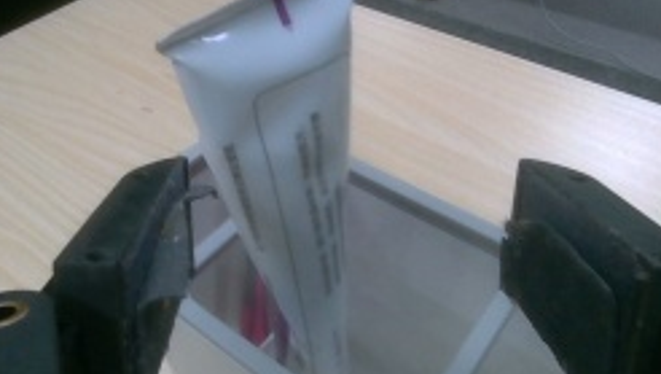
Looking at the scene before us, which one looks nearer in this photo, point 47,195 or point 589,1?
point 47,195

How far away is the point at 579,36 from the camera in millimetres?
1598

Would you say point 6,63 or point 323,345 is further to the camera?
point 6,63

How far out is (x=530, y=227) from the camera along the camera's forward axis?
9.5cm

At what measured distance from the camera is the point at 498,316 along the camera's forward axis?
15.6 centimetres

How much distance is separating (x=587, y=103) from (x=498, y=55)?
7.7cm

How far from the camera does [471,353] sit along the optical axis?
0.488ft

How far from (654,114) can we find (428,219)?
0.909 ft

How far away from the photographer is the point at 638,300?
0.232ft

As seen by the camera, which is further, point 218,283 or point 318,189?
point 218,283

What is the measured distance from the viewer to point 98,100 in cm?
40.8

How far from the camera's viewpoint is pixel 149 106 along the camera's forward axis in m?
0.403

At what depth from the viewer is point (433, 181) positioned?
1.143ft

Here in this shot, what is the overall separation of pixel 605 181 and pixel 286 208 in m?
0.276

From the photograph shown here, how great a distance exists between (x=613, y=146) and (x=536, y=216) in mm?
308

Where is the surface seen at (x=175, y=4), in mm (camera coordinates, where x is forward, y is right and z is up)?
(504, -137, 162)

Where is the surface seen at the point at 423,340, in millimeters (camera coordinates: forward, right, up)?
(226, 35, -58)

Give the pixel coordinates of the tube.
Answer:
(280, 146)
